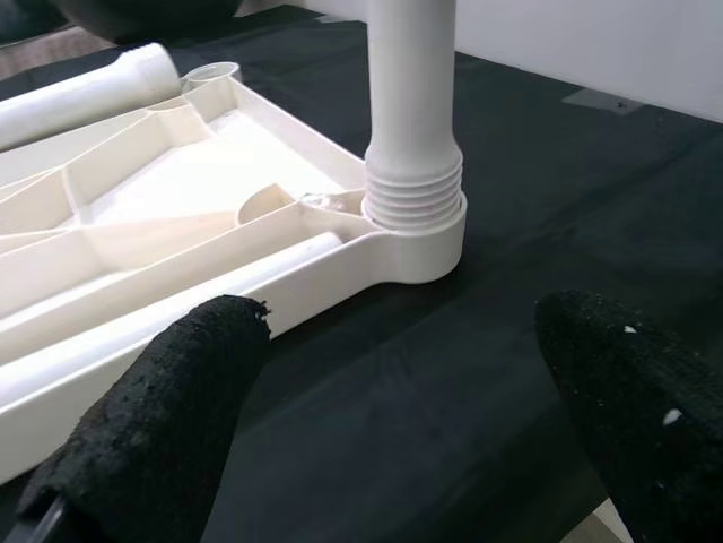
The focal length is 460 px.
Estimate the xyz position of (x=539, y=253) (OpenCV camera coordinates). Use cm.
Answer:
(9.7, -1.0, 25.9)

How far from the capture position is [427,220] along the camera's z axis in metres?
0.22

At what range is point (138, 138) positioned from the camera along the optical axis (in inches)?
14.37

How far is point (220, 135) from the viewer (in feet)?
1.28

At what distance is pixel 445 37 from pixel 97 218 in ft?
0.85

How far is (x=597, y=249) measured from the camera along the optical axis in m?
0.26

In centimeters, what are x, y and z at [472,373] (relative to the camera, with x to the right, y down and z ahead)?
(4.8, 4.6, 21.0)

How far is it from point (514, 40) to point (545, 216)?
0.28 meters

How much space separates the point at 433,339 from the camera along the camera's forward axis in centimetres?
22.5

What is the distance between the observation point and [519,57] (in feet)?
1.57

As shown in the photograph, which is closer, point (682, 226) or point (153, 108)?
point (682, 226)

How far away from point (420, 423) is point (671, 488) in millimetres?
137

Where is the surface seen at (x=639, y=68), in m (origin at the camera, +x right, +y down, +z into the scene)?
(0.229, -0.171, 0.386)

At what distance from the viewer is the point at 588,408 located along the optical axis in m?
0.08

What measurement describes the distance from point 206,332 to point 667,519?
0.07 m

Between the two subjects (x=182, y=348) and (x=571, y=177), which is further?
(x=571, y=177)

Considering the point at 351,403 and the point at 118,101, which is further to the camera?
the point at 118,101

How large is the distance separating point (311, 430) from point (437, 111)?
5.86 inches

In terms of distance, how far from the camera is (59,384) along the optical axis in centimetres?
17.3

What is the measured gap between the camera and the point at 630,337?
0.239 ft

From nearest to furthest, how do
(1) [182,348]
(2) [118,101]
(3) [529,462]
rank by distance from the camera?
(1) [182,348] → (3) [529,462] → (2) [118,101]

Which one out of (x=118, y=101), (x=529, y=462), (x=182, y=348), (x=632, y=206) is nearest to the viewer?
(x=182, y=348)

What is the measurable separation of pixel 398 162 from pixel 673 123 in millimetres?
264
